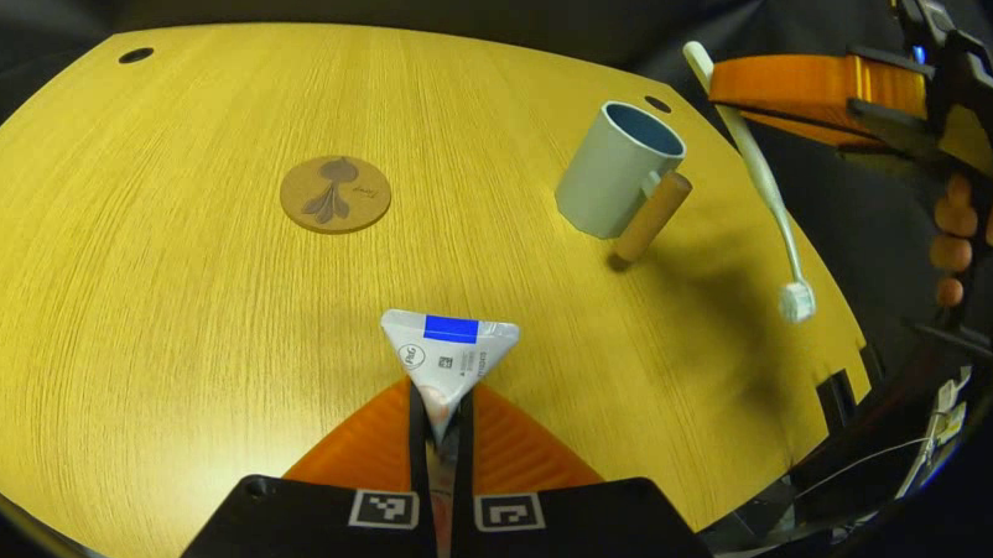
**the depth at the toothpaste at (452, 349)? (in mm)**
132 millimeters

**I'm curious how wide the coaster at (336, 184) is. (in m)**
0.078 meters

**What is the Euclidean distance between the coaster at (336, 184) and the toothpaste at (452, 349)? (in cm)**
18.1 centimeters

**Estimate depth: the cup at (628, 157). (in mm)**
240 millimeters

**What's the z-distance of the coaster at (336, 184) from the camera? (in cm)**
27.1 centimeters

